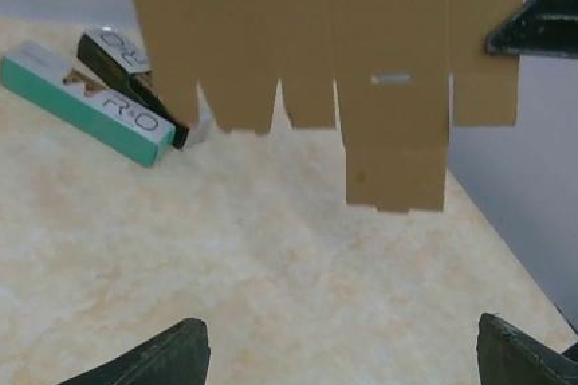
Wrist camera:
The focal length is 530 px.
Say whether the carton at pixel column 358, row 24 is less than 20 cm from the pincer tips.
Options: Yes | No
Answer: No
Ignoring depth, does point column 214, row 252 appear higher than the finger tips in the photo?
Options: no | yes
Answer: yes
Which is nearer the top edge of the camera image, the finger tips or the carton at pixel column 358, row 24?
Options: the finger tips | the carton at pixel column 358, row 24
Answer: the carton at pixel column 358, row 24
